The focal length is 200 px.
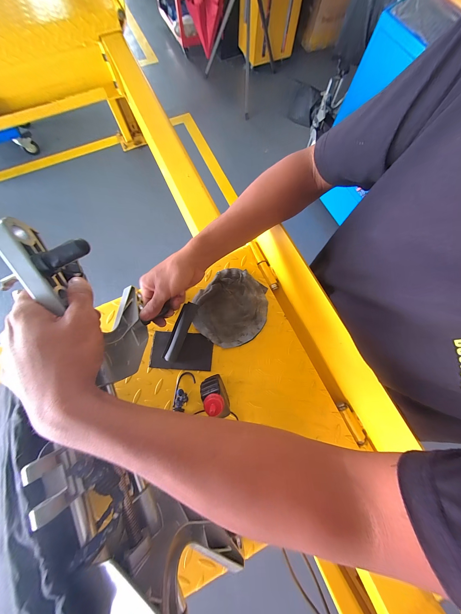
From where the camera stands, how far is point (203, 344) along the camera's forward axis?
0.397m

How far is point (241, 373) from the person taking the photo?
38.3cm

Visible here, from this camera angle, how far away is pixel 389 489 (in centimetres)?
15.1

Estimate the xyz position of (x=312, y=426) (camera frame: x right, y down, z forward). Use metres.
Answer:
(0.146, 0.213, 0.363)

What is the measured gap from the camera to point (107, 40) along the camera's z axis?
716mm

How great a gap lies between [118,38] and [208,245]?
3.287 feet

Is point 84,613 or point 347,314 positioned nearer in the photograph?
point 84,613

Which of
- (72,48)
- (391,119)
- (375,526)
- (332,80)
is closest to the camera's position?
(375,526)

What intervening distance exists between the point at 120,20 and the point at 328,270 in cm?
109.9

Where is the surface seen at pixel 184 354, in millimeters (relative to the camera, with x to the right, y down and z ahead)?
(-88, 90, 384)

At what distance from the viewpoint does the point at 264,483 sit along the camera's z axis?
0.507ft

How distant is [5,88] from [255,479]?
1.305 m

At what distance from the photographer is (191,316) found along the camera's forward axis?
39.5 cm

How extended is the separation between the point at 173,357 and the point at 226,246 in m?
0.223

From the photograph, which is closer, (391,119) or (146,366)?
(391,119)

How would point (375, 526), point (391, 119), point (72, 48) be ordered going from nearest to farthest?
point (375, 526), point (391, 119), point (72, 48)

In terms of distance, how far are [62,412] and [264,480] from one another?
16.1 cm

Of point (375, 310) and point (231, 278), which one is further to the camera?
point (231, 278)

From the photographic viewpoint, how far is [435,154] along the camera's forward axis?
0.605ft

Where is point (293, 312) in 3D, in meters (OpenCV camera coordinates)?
(0.137, 0.011, 0.440)

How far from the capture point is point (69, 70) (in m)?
0.713

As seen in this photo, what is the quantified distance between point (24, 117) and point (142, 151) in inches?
65.75

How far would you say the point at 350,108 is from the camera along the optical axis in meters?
1.118
